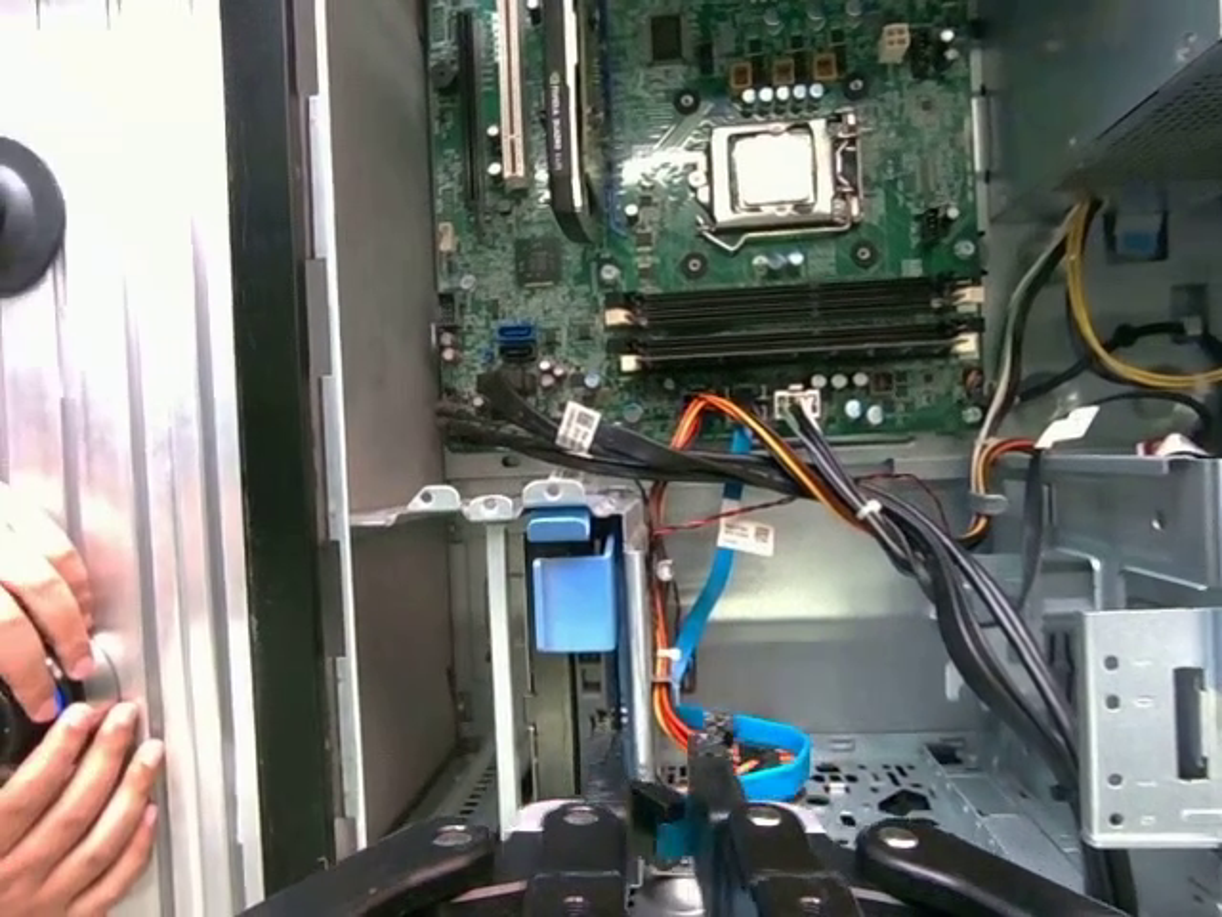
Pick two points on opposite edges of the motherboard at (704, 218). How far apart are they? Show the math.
True span ≈ 24.3 cm
Edge pixels: (436, 218), (976, 218)
Apparent span = 976 − 436 = 540 px
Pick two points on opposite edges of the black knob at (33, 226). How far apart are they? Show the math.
True span ≈ 6.8 cm
Edge pixels: (33, 153), (33, 285)
Apparent span = 285 − 153 = 132 px
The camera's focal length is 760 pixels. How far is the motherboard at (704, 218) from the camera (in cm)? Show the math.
Distance from the camera = focal length × true span ÷ apparent span = 760 × 24.3 ÷ 540 = 34.2 cm
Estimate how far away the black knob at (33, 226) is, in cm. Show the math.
Distance from the camera = focal length × true span ÷ apparent span = 760 × 6.8 ÷ 132 = 39.2 cm
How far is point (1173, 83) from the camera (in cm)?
21.2
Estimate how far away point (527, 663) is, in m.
0.216
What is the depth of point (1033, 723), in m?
0.226
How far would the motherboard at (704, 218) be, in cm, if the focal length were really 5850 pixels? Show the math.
Distance from the camera = focal length × true span ÷ apparent span = 5850 × 24.3 ÷ 540 = 263.2 cm
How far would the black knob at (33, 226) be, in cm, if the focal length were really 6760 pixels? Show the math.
Distance from the camera = focal length × true span ÷ apparent span = 6760 × 6.8 ÷ 132 = 348.2 cm
